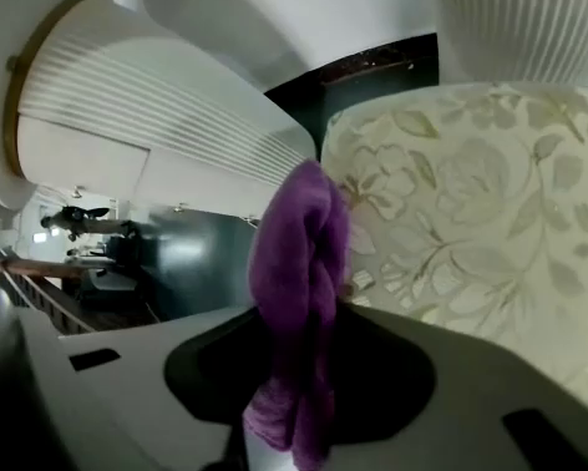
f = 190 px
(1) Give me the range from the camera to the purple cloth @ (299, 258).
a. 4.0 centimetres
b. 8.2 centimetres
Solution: b.
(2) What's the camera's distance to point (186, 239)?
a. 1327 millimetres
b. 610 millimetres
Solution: a.
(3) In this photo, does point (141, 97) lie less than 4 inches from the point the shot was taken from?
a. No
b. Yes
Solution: a.
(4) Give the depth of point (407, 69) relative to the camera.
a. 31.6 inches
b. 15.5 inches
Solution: b.
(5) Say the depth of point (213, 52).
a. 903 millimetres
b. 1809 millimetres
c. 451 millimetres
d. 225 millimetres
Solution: c.
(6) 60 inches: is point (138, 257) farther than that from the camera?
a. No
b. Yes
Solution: b.
